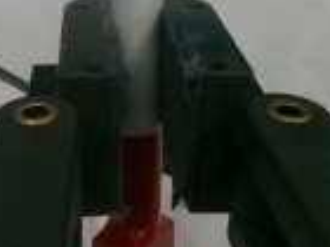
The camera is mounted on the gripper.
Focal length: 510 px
Operator: Tell me whether the point at (145, 55) is closer to the camera than the point at (279, 57).
Robot: Yep
Operator: How much distance separates the camera from the point at (267, 24) in centimetres? Tell me briefly.
Robot: 18.8 cm.
Operator: how far away is the point at (92, 130) from the camera in this shot
[centimetres] Tell me briefly.
Robot: Roughly 7.4 cm from the viewpoint.
Operator: Of the point at (128, 212) and the point at (199, 128), which has the smaller depth? Tell me briefly.
Robot: That's the point at (199, 128).
Operator: Please tell me the depth of the point at (145, 175) as seen from the camera. [centimetres] Tell me briefly.
Robot: Depth: 9.5 cm.
